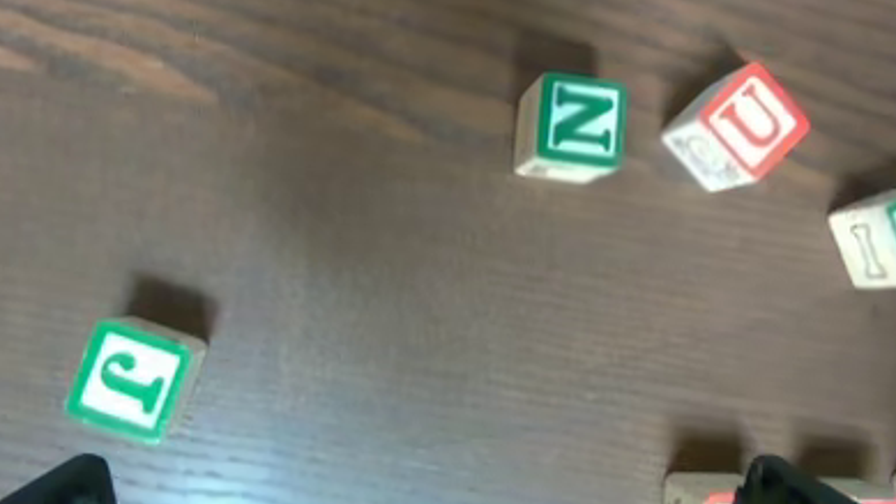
[request] To come at the cube near column 740, row 130 from its side facing away from the gripper, should you approach it from its left or right, in the camera's view?
[reply] right
[request] As a diptych made by cutting this image in two, which panel shows the cube near column 740, row 130, left or right?
[reply] right
